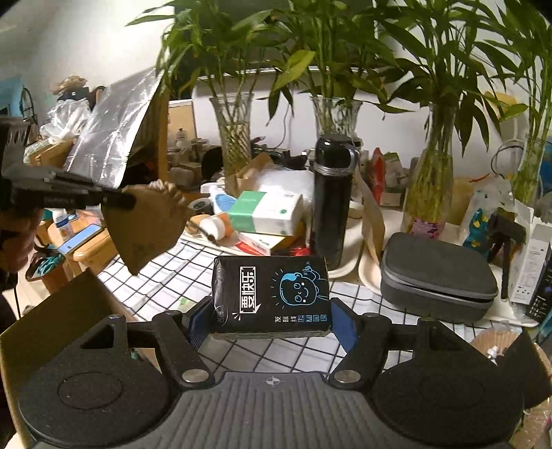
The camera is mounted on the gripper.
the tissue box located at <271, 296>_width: 4.1 cm
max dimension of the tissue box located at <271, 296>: 5.8 cm
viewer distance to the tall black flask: 36.1 cm
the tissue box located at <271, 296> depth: 12.5 cm
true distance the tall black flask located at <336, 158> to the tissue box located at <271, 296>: 29.4 cm
